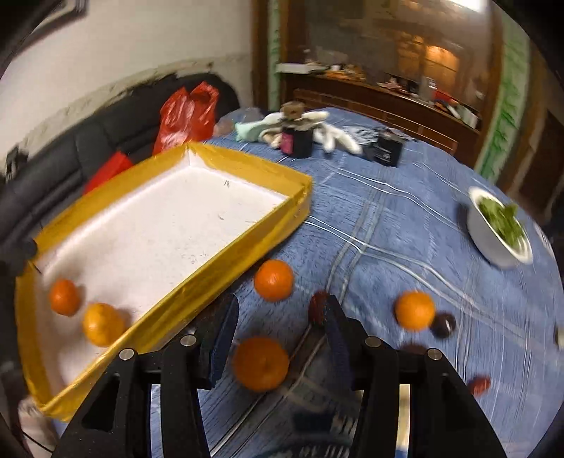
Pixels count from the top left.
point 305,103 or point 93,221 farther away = Point 305,103.
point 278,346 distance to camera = 13 cm.
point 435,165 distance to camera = 35 cm.
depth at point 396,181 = 30 cm.
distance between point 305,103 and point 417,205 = 115 cm.
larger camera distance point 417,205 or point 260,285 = Point 417,205.
